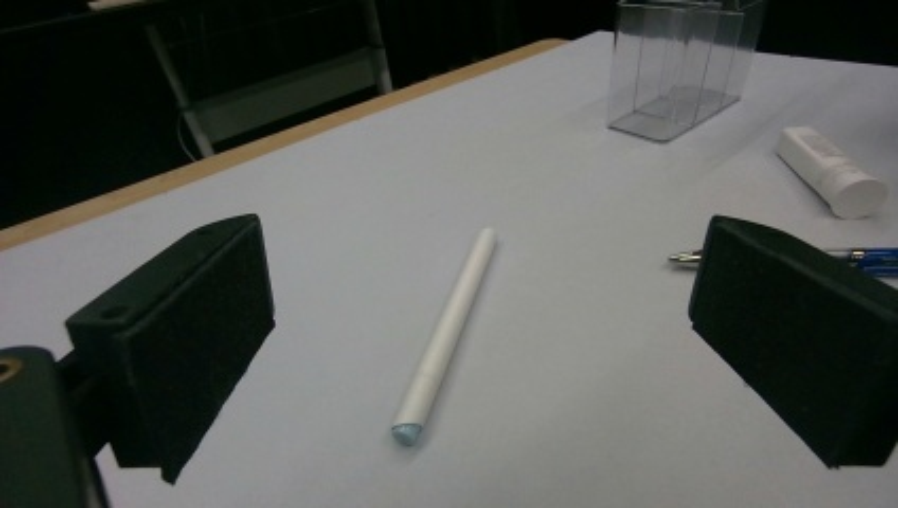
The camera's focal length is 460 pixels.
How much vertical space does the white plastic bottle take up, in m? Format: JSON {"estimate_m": 0.026}
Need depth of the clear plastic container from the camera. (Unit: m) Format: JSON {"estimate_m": 0.352}
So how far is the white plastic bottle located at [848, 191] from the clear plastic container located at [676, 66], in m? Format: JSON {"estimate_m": 0.149}
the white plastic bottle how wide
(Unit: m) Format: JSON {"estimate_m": 0.028}
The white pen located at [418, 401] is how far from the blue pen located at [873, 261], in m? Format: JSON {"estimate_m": 0.245}
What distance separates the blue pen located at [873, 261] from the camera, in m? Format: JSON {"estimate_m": 0.237}
